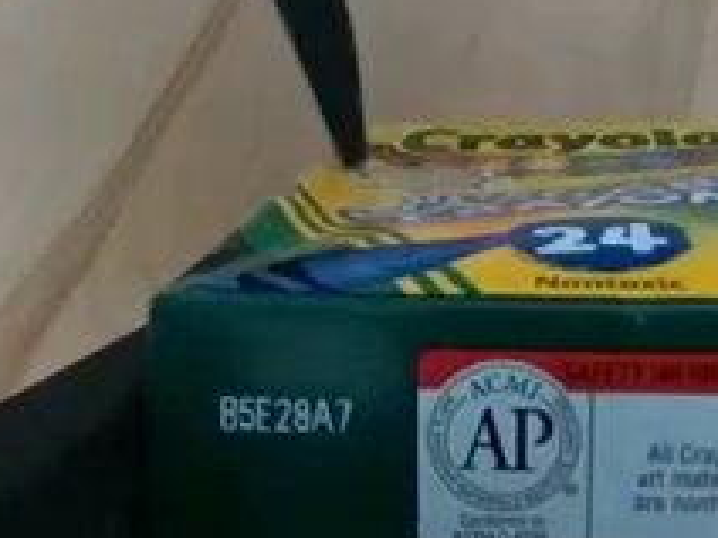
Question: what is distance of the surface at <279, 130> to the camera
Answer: 0.206 m.

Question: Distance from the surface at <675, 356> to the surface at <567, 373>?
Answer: About 0.008 m apart.

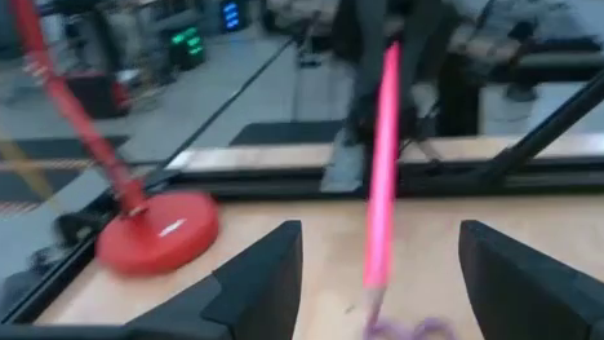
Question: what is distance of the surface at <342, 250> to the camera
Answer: 0.486 m.

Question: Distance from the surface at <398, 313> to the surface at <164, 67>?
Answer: About 4.686 m apart.

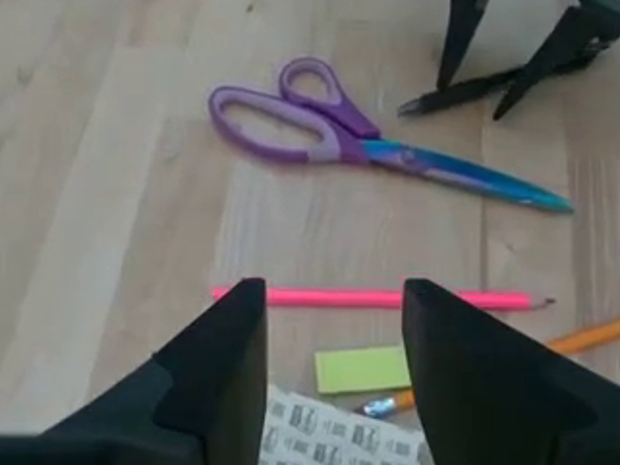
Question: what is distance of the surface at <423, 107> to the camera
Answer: 0.368 m.

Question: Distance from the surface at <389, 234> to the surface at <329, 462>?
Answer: About 0.123 m apart.

